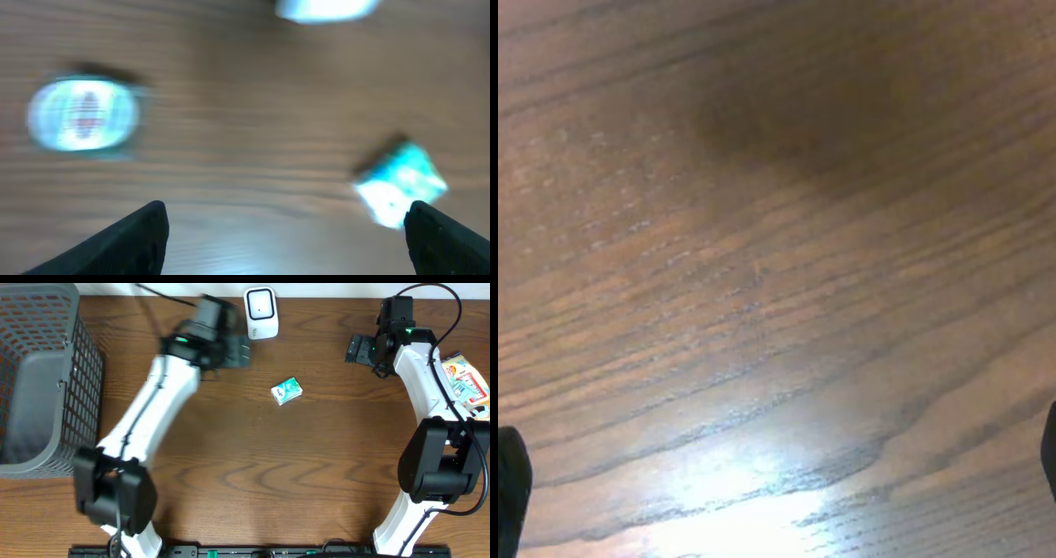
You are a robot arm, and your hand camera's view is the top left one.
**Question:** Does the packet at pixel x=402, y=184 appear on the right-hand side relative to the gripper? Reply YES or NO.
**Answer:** YES

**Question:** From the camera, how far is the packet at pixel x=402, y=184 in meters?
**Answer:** about 0.294 meters

